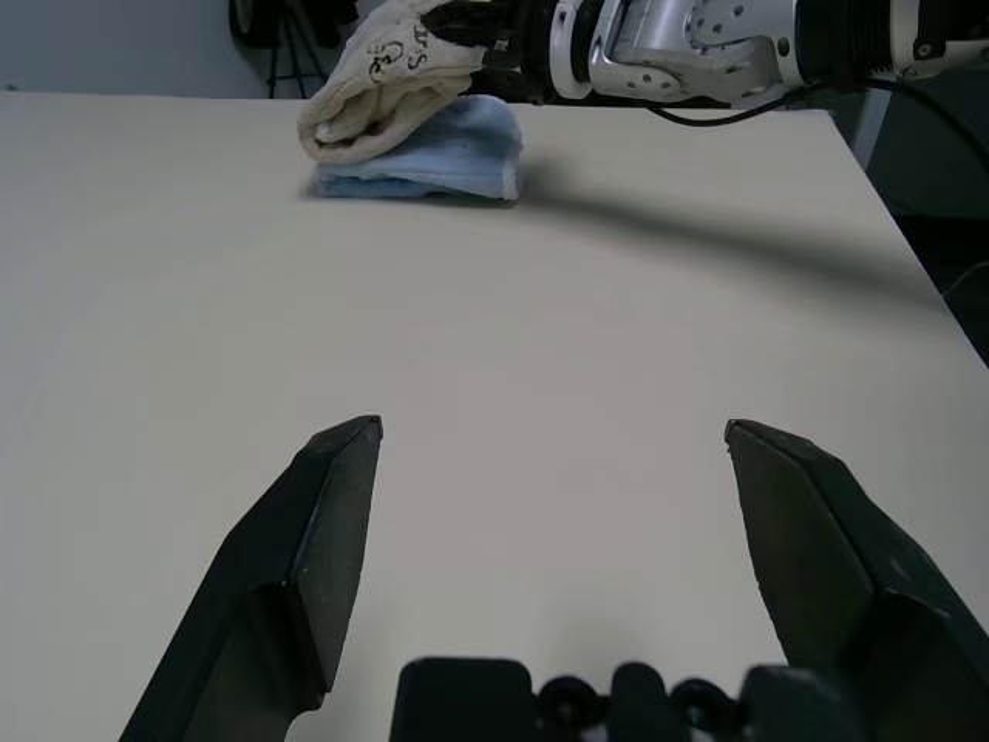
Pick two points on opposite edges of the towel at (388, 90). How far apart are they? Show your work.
True span ~ 8.6 cm
Edges: (348, 40), (418, 127)
Span in pixels = sqrt((418 - 348)**2 + (127 - 40)**2) = 112 px
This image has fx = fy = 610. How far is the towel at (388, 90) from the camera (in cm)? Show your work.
Distance from the camera = focal length * true span / span in pixels = 610 * 8.6 / 112 = 46.8 cm
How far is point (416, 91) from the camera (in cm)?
46.4
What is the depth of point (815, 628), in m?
0.083
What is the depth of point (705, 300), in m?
0.366
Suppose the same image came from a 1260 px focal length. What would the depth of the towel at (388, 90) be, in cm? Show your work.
Distance from the camera = focal length * true span / span in pixels = 1260 * 8.6 / 112 = 96.8 cm
